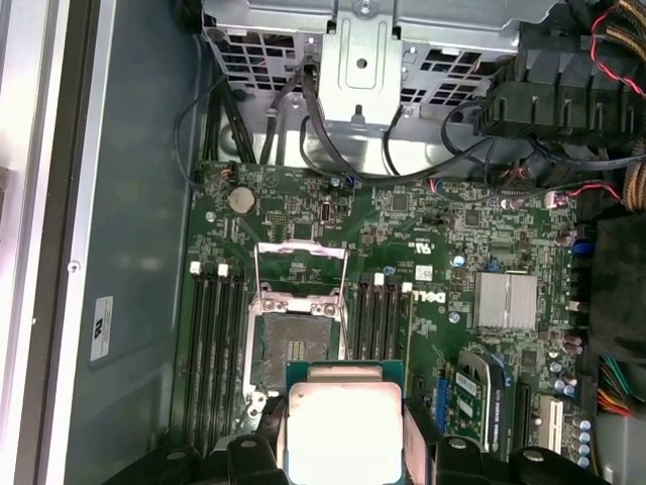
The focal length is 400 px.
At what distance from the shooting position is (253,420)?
30.2 centimetres

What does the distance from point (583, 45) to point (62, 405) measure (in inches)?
13.00

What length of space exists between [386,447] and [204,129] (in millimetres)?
278

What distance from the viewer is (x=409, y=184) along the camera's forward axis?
12.50 inches

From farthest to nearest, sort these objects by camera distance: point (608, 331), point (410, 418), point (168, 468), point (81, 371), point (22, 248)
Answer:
point (22, 248) > point (608, 331) > point (81, 371) > point (410, 418) > point (168, 468)

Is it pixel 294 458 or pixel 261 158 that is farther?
pixel 261 158

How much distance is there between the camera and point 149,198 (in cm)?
24.3

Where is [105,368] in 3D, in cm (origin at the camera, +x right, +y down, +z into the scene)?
(-11.1, 6.2, 20.4)

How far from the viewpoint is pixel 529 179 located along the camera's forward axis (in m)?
0.31

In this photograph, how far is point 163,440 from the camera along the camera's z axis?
30.1 cm

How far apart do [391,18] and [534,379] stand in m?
0.28

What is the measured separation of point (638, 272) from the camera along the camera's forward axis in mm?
250

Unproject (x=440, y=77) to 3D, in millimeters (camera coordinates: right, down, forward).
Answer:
(84, -121, 282)

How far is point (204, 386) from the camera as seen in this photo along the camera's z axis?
0.993 feet

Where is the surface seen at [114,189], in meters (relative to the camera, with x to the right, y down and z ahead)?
(-0.104, -0.029, 0.200)

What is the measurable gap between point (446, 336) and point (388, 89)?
188 mm

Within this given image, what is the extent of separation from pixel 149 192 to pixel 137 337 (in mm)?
88

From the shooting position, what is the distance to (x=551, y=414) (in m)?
0.29

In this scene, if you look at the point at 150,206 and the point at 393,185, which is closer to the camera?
the point at 150,206

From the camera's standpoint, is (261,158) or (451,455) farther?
(261,158)

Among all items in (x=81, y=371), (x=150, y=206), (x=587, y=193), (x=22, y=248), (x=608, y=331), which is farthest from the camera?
(x=22, y=248)

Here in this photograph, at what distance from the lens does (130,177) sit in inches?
8.49

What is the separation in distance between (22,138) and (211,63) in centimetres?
17.5
